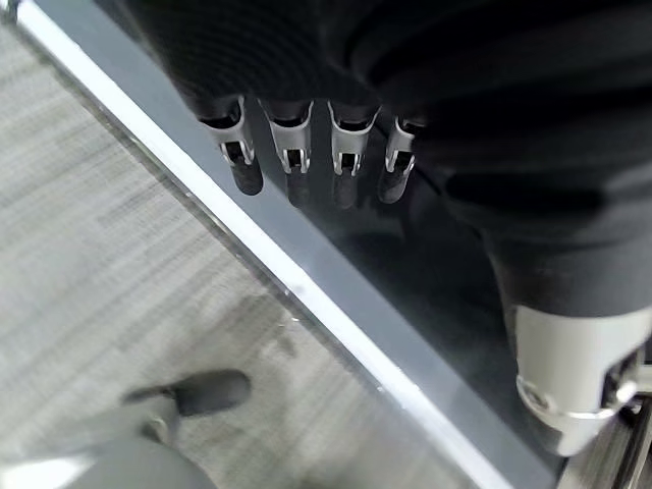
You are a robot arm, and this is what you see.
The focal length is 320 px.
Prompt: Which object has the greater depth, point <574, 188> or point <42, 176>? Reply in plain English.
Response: Point <42, 176>, I'd say.

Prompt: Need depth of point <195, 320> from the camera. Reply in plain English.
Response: It's 55.2 centimetres away.

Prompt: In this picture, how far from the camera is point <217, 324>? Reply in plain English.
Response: The depth is 55.8 centimetres.

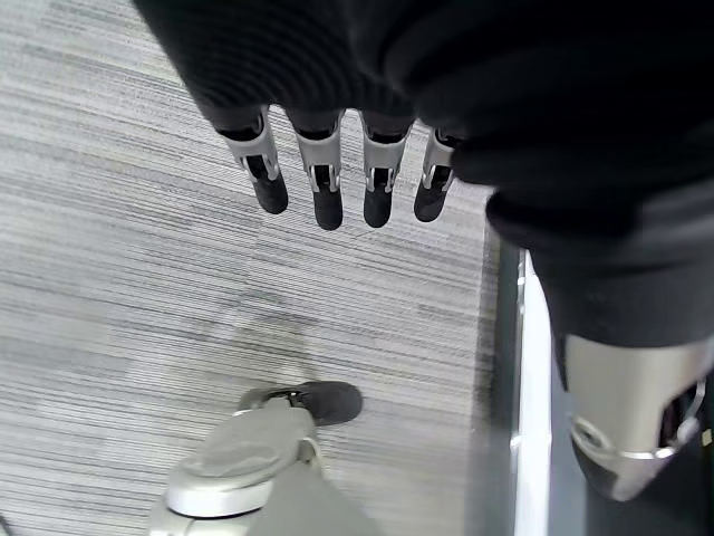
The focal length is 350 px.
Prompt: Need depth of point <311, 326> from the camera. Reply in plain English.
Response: It's 54.1 centimetres away.

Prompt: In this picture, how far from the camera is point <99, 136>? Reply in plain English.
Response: The depth is 51.9 centimetres.

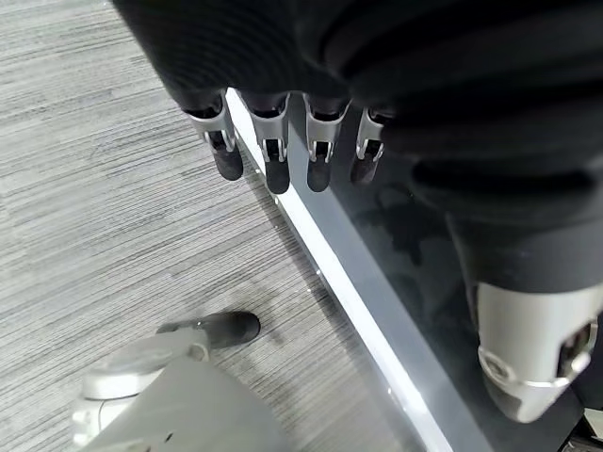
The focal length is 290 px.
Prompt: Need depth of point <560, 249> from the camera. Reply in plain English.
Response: It's 5.5 centimetres away.

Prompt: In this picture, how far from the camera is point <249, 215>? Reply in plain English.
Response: The depth is 60.7 centimetres.

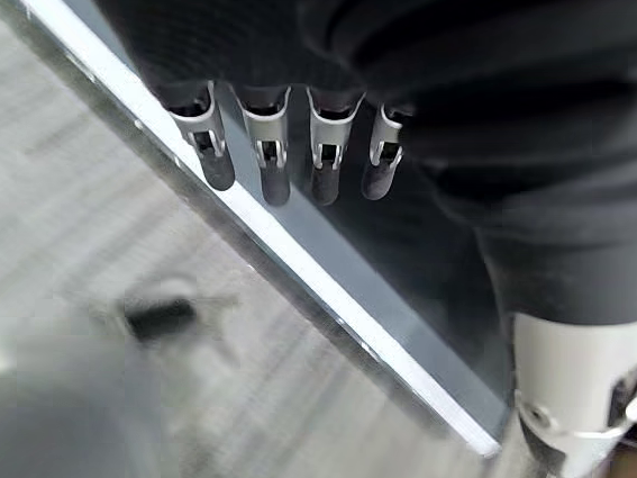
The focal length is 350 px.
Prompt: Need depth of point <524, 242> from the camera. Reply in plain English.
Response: It's 5.9 centimetres away.

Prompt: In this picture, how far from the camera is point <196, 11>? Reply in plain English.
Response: The depth is 6.7 centimetres.

